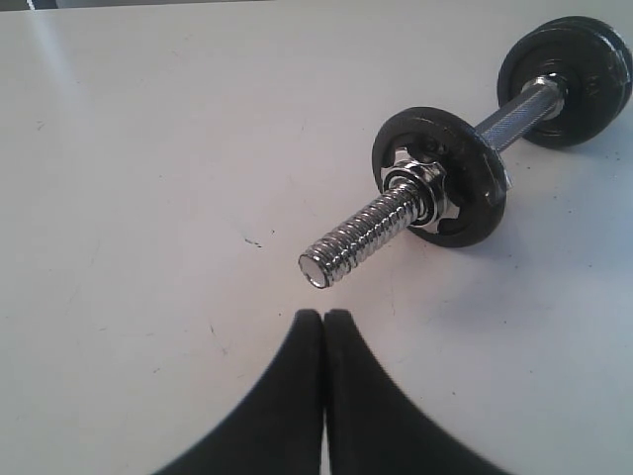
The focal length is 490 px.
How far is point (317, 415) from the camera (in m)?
0.077
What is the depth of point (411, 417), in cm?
7.3
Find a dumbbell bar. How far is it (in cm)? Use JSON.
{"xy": [564, 84], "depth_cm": 35.7}
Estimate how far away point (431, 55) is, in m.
0.528
